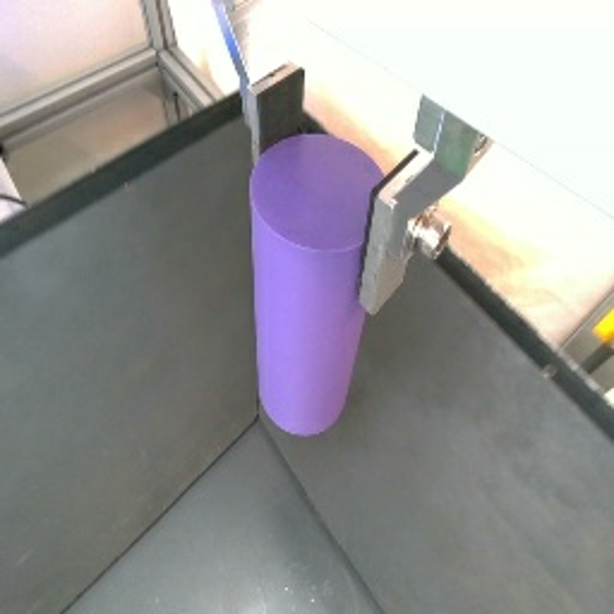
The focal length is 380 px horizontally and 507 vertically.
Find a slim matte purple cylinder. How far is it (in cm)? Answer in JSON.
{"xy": [310, 193], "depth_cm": 13.9}
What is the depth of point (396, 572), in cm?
31.5
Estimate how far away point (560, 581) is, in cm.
26.0
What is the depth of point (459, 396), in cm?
29.5
